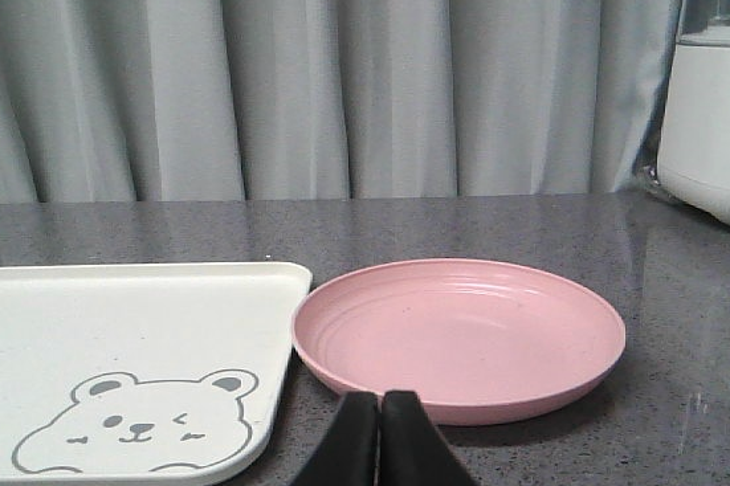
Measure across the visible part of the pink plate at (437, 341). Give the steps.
True size: about 18.4 cm
Edges: (294, 341), (624, 341)
Size in the image = 624 - 294 = 330 px
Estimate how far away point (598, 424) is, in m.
0.338
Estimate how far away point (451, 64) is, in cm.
72.8
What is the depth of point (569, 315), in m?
0.418
